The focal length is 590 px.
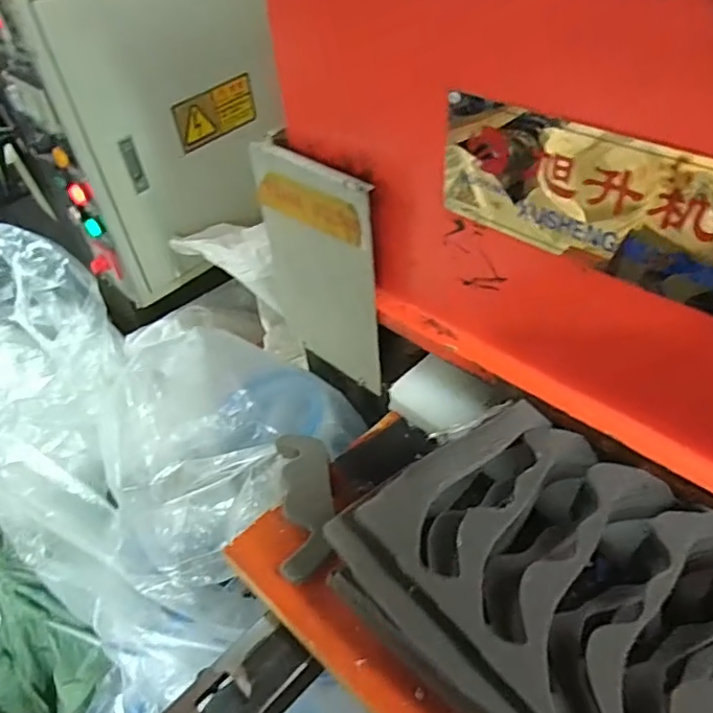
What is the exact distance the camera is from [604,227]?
42.9 cm

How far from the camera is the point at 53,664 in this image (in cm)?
114.0

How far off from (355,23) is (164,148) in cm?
55.1

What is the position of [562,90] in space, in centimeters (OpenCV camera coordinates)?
(13.7, -17.6, 39.5)

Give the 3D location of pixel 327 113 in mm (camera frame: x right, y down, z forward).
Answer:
(-28, -235, 573)

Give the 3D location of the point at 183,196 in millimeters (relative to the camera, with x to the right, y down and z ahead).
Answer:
(-296, -274, 1005)

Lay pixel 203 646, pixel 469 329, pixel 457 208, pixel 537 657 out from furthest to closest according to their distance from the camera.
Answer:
pixel 203 646
pixel 469 329
pixel 457 208
pixel 537 657

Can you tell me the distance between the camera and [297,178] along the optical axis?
0.604 meters

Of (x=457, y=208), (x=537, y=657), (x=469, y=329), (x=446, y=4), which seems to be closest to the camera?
(x=537, y=657)

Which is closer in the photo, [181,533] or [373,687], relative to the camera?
[373,687]

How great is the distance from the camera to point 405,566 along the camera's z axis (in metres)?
0.424

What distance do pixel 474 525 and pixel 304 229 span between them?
37.5 cm

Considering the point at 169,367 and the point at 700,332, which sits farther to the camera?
the point at 169,367

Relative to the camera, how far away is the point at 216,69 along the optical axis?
94.8 cm

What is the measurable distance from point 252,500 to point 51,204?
808mm

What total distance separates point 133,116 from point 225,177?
19.3cm

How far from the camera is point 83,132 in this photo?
2.741 feet

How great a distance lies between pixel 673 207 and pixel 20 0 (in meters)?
0.766

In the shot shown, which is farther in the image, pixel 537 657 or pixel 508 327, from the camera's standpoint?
pixel 508 327

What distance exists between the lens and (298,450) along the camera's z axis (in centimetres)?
62.5

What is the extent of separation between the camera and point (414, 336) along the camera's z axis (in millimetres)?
640

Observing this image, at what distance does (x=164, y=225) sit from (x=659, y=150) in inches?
32.20

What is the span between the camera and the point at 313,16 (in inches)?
20.09
